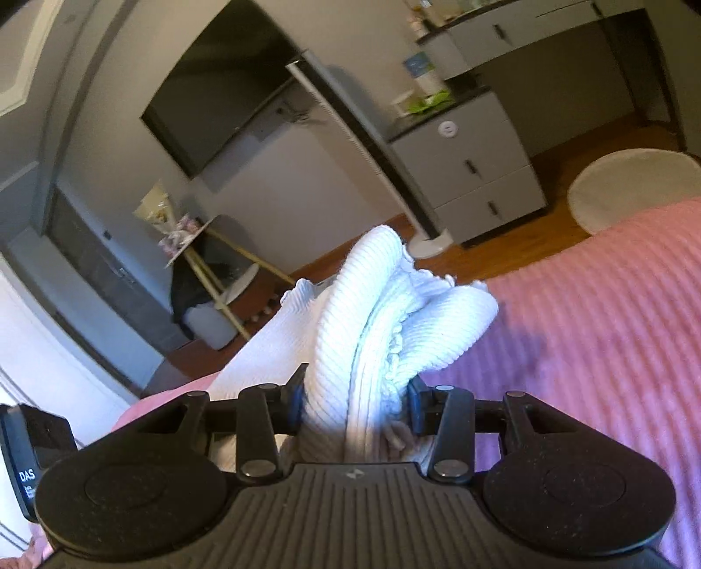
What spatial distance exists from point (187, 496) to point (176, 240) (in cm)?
194.1

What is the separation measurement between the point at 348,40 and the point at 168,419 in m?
1.494

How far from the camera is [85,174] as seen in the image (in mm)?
1757

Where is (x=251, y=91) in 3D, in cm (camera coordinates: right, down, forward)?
(-49.7, -98.5, 128.4)

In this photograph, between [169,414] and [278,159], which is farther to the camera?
[278,159]

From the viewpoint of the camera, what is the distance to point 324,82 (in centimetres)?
105.1

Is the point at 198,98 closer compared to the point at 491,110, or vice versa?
the point at 491,110

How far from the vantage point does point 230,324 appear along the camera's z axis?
2.119m

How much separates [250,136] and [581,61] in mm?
1669

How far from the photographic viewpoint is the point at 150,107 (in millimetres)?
1362

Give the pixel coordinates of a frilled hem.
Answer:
(394, 350)

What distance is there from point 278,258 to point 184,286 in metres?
0.659

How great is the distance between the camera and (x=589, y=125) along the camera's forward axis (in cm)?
106.7

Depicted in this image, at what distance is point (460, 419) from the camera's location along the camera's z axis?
0.077 meters

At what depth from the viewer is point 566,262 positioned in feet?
0.773

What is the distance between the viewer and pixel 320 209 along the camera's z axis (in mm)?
1770

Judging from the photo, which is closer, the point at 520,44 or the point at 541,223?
the point at 520,44

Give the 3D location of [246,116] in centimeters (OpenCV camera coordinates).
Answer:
(-54.1, -90.0, 138.2)
